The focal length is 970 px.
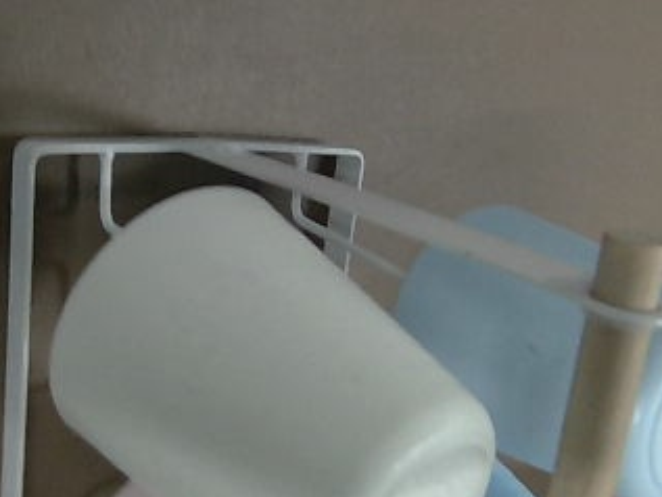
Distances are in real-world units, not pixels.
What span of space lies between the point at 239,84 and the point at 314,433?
0.178 metres

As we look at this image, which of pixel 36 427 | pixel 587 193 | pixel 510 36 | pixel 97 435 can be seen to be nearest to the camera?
pixel 97 435

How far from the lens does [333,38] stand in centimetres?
35.6

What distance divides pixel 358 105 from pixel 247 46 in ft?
0.187

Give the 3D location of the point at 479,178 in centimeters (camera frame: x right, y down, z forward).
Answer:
(6.4, -3.0, 42.7)

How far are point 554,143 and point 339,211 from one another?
13.3 centimetres

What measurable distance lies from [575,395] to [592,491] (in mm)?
21

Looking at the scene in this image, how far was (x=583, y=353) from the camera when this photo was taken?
0.688 feet

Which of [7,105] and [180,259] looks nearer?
[180,259]

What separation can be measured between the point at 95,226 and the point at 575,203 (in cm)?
25.1

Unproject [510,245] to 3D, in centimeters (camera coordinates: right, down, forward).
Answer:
(4.2, -0.1, 23.4)

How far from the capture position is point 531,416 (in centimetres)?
27.2

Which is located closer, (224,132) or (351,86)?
(224,132)

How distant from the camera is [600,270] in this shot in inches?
8.09

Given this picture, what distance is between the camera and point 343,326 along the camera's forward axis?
21.0 cm

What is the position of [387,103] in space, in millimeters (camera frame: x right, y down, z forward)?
(22, -57, 381)

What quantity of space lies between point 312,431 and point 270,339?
0.085 feet

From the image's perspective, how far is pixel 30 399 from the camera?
31.6 cm

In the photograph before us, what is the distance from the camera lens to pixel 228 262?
0.739 feet

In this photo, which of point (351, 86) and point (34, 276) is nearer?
point (34, 276)

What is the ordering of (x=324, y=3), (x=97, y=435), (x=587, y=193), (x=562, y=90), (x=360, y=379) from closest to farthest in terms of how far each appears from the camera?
(x=360, y=379)
(x=97, y=435)
(x=324, y=3)
(x=562, y=90)
(x=587, y=193)

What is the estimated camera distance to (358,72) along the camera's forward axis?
368 millimetres

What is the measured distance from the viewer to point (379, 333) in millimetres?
212
